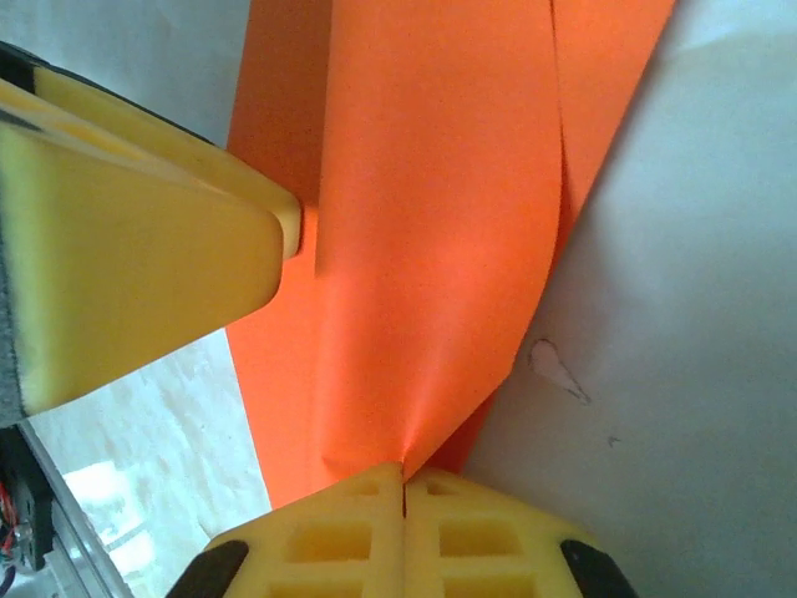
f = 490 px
i need the depth for the paper at (436, 224)
Approx. 84 mm

If the end effector should aim straight at the paper at (436, 224), what in-plane move is needed?
6 mm to the right, 48 mm up

